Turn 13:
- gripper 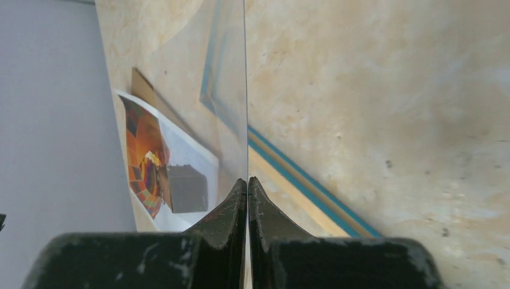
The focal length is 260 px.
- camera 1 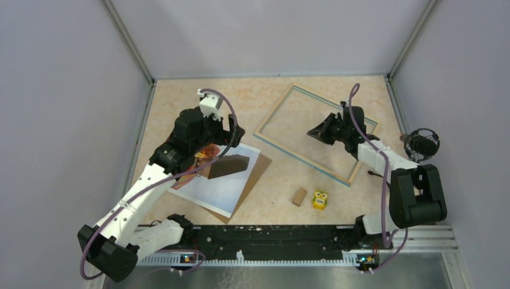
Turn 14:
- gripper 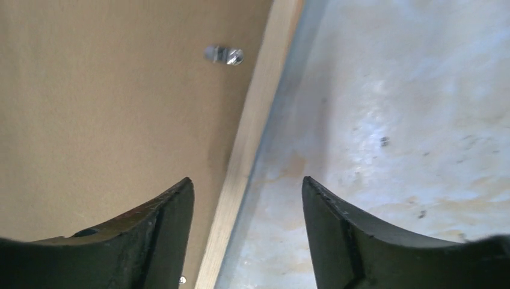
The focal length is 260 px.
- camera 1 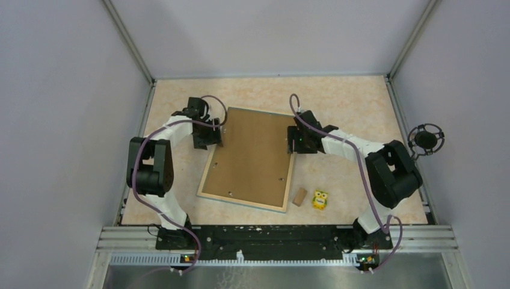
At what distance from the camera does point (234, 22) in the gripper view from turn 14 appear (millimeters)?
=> 146 mm.
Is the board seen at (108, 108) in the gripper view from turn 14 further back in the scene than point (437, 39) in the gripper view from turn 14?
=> Yes.
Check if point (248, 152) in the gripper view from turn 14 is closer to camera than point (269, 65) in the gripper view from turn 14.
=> No.
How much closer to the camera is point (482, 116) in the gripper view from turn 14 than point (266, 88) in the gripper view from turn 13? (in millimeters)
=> 132 mm.
